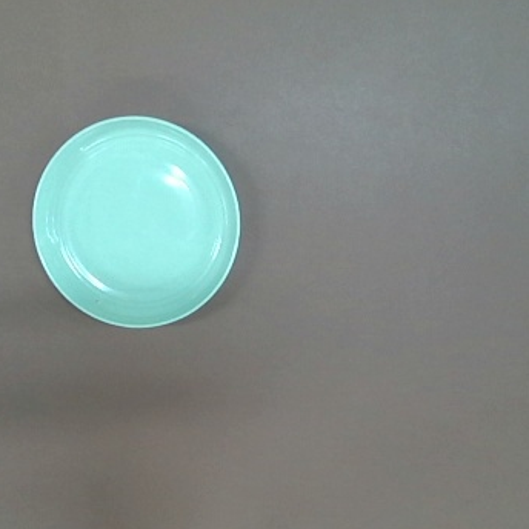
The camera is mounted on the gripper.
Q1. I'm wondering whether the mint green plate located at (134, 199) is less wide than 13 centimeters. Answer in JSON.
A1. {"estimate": false}

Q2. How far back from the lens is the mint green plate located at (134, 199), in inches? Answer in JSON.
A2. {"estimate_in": 22.8}

